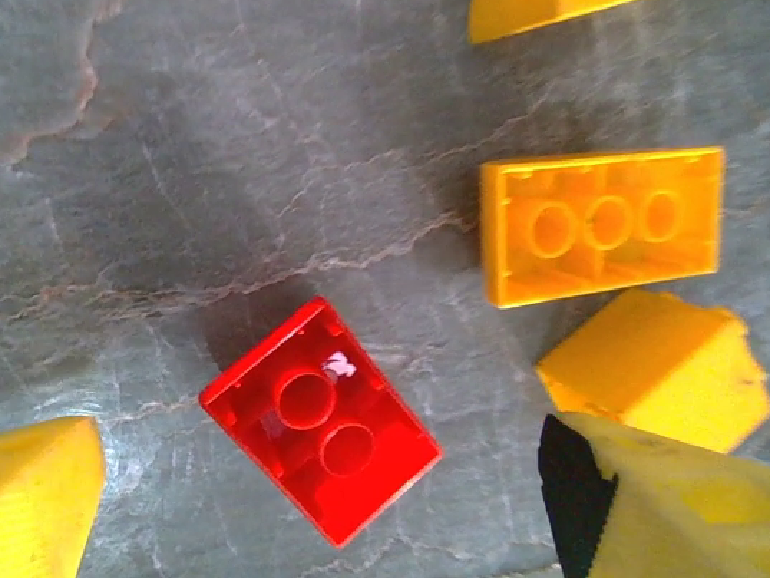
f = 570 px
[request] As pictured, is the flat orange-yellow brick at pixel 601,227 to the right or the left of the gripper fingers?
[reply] right
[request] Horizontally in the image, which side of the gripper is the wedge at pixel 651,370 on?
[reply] right
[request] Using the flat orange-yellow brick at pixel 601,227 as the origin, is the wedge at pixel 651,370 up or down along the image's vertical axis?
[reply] down
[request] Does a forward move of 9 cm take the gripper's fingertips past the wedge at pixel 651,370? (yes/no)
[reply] yes
